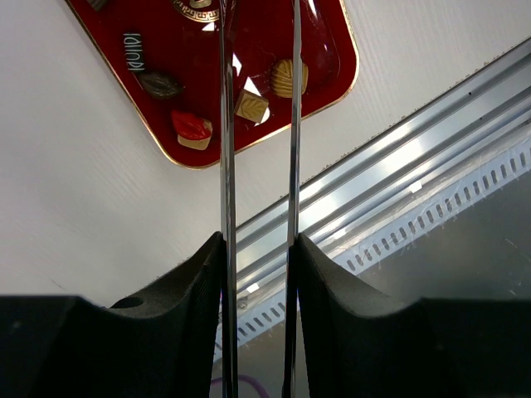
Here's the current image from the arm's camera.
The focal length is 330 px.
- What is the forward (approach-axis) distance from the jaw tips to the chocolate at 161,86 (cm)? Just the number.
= 13.6
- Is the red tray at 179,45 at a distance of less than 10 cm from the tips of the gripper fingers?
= no
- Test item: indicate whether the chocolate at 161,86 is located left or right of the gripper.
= left
